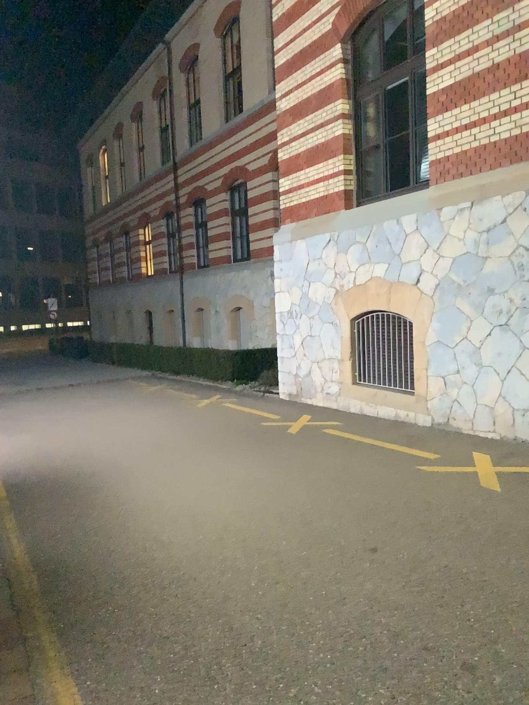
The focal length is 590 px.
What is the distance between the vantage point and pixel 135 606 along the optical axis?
331 cm

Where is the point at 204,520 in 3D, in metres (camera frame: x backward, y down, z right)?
(-4.57, 1.37, -0.46)

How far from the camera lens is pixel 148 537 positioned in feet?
14.1

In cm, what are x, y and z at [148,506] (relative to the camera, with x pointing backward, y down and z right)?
(-493, 136, -96)

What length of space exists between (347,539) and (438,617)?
43.4 inches

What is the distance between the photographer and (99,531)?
4.43 meters

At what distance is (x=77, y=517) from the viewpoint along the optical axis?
4723 millimetres

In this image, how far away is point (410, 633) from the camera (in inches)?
111

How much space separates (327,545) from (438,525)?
81 centimetres

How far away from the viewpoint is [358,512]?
4492 mm

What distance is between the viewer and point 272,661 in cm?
270

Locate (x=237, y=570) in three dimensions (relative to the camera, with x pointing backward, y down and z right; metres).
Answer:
(-3.67, 1.41, -0.17)

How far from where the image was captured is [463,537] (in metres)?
3.88

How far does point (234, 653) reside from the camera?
279 cm
